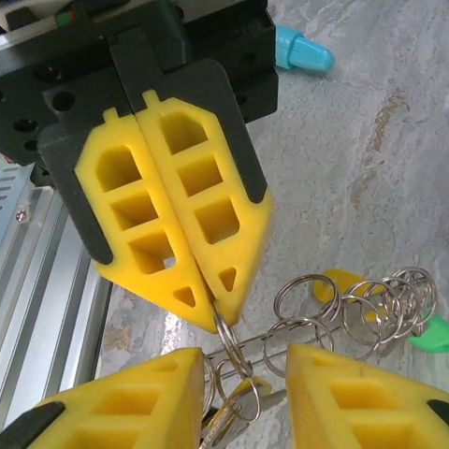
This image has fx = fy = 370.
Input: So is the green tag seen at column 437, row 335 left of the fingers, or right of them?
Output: Right
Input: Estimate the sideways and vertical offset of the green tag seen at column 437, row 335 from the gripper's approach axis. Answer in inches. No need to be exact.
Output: Right by 4 inches, down by 2 inches
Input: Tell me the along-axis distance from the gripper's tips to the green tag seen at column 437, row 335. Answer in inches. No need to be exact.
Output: Approximately 3 inches
